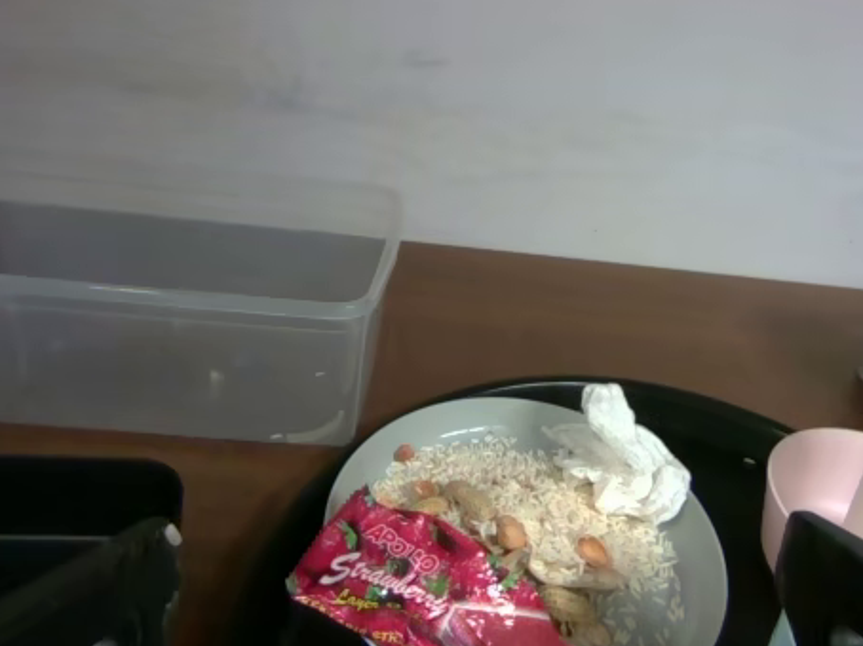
Input: How much approach distance remains between the fingertips and the red wrapper?
Output: 105 mm.
Input: whats the distance gripper tips -> the white plate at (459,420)
Output: 265 mm.
Input: Relative to the hand, does the round tray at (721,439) fall on the left or right?
Output: Right.
